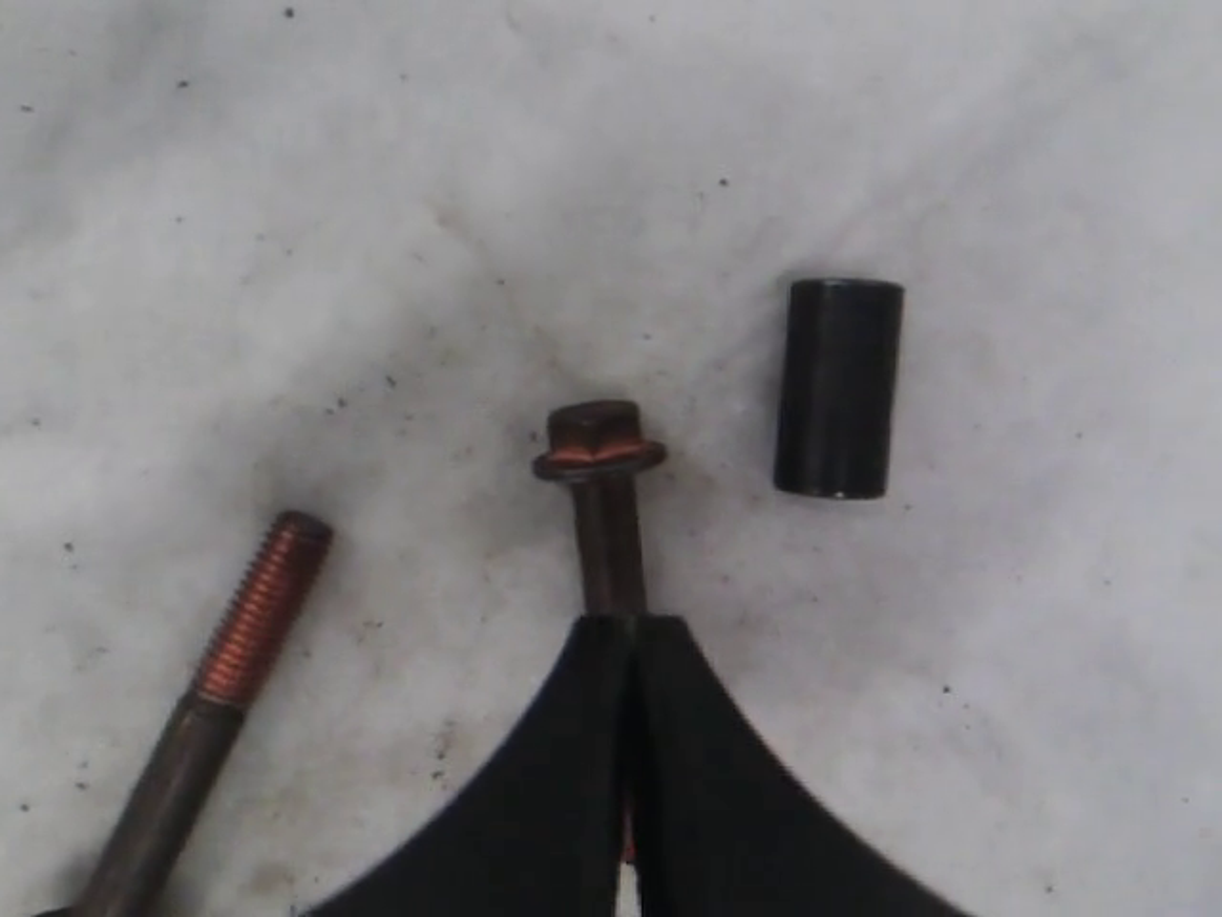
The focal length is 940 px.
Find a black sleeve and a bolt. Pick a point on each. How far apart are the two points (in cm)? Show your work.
Black sleeve: pixel (841, 388), depth ≈ 14.5 cm
Bolt: pixel (602, 461), depth ≈ 13.9 cm
Gap across the image ≈ 3.8 cm
Depth gap = 14.5 - 13.9 = 0.6 cm
Distance = √(gap across the image² + depth gap²) = √(3.8² + 0.6²) = 3.8 cm
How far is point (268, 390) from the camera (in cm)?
14.1
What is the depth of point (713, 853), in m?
0.068
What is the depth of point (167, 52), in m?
0.136
